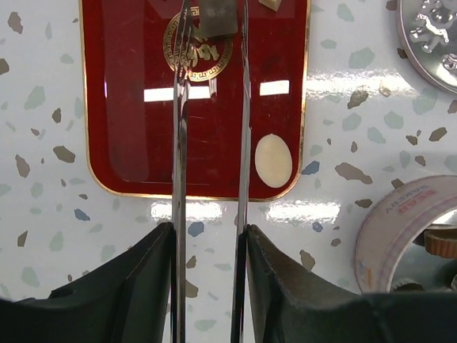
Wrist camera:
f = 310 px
Prompt: In a right-to-left scan of the image, is the round tin @ (413, 206) met before or after the midpoint?
Response: before

Prompt: For a grab at the centre of this view, which way should the robot correct to get the round tin @ (413, 206), right or left?
Response: right

Prompt: To centre the red tray @ (128, 21) in the next shot, should the wrist yaw right or left?
Response: left

